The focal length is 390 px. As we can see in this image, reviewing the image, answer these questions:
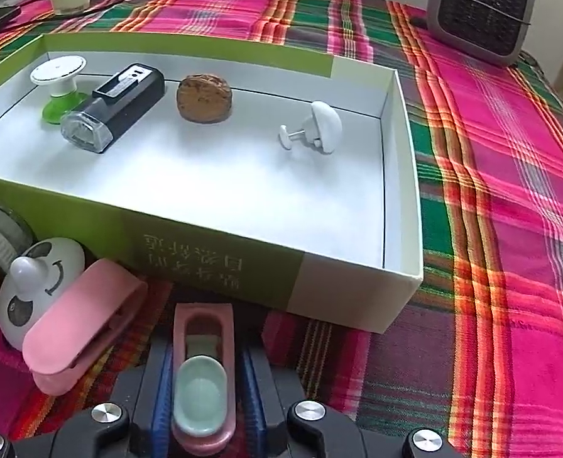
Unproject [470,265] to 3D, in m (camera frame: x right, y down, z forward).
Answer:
(0.090, 0.016, 0.166)

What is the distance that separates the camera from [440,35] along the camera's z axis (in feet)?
1.216

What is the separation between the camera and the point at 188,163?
18.3 centimetres

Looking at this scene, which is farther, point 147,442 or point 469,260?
point 469,260

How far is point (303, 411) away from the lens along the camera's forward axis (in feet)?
0.260

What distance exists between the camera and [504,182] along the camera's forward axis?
215mm

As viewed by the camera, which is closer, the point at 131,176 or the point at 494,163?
the point at 131,176

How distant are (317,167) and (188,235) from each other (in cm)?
9.6

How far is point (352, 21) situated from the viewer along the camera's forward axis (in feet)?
1.221

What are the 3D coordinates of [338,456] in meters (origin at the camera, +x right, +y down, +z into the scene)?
(0.013, 0.043, 0.066)

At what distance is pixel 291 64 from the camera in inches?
8.47

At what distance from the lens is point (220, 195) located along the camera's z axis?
0.562 feet

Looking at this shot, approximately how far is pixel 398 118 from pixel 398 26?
0.284 metres

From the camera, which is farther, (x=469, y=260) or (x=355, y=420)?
(x=469, y=260)

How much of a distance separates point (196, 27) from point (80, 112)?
187 millimetres

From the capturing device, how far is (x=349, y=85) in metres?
0.219

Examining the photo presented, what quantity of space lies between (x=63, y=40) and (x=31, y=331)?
0.219 metres

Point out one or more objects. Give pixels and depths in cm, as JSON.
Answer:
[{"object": "worktop", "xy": [519, 323], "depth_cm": 14.8}, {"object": "pink-and-mint clip", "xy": [203, 379], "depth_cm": 10.1}]
